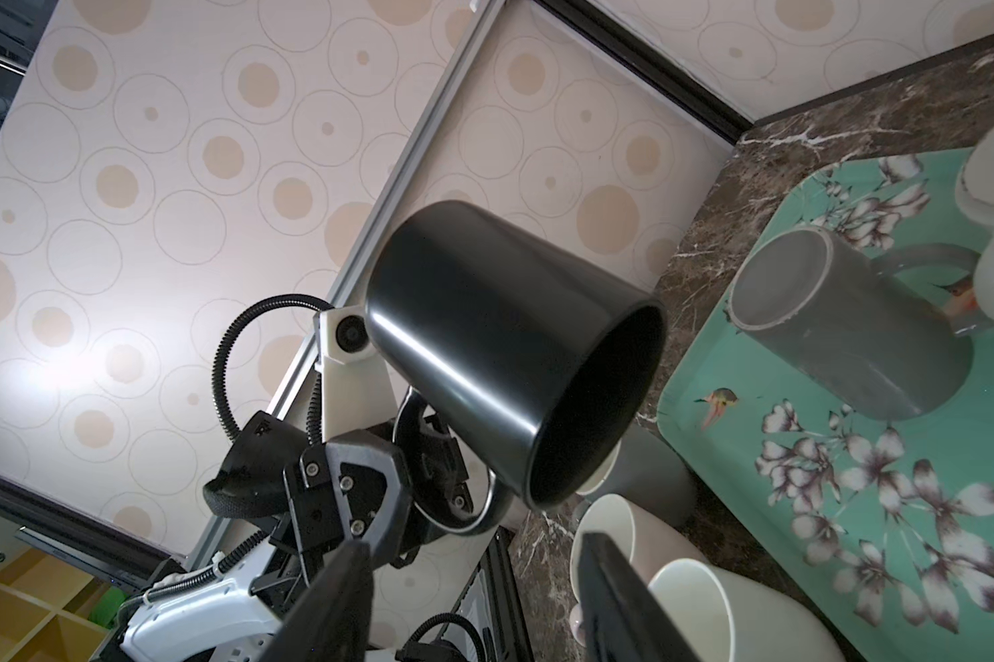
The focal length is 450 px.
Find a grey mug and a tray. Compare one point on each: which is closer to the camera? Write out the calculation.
Grey mug: at (818, 300), depth ≈ 26.1 cm
Tray: at (974, 624), depth ≈ 22.3 cm
Depths: 22.3 < 26.1
Answer: tray
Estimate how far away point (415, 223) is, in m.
0.146
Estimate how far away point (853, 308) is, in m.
0.261
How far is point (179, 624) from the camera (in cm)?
37.2
